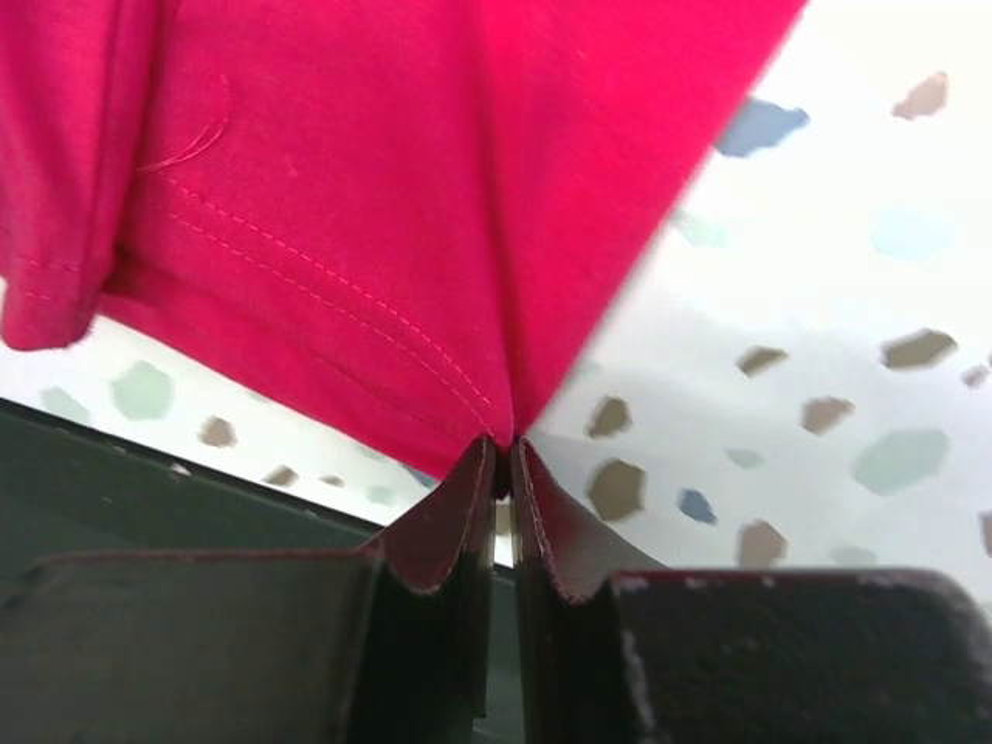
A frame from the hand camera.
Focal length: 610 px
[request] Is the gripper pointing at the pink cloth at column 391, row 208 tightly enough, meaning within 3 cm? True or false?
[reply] false
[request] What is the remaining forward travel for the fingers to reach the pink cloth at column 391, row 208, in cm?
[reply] 3.1
